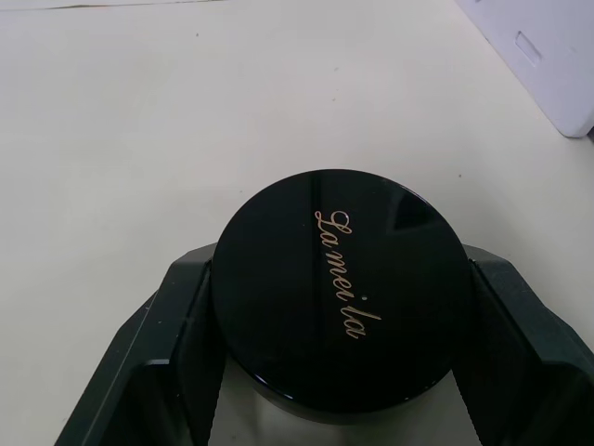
How wide is the round black compact at (341, 274) where the fingers would close on it in centimetres?

5.0

